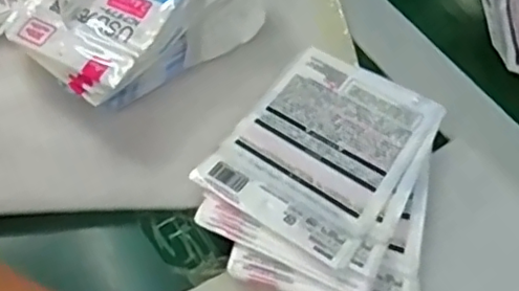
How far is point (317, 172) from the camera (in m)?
0.39
